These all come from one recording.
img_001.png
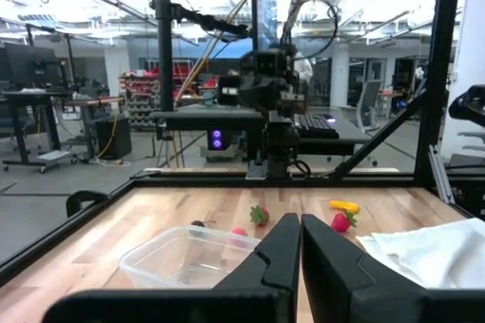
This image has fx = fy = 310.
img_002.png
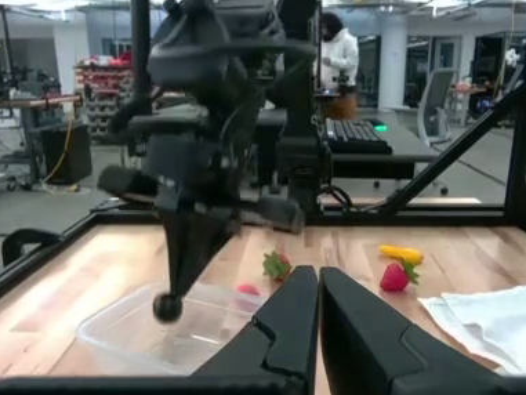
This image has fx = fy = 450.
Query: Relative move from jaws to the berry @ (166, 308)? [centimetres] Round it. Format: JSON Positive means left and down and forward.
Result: {"left_cm": 12, "down_cm": 18, "forward_cm": 26}
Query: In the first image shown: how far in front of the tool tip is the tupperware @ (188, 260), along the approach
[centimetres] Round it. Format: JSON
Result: {"result_cm": 32}
